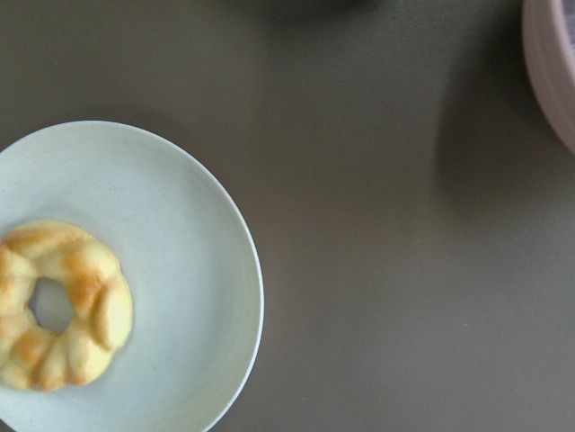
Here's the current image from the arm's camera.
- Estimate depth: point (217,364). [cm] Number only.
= 25.8
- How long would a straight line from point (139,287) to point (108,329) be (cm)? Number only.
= 3.3
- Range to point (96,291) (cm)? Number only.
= 24.5
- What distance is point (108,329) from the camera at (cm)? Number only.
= 24.3
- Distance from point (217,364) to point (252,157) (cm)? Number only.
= 13.1
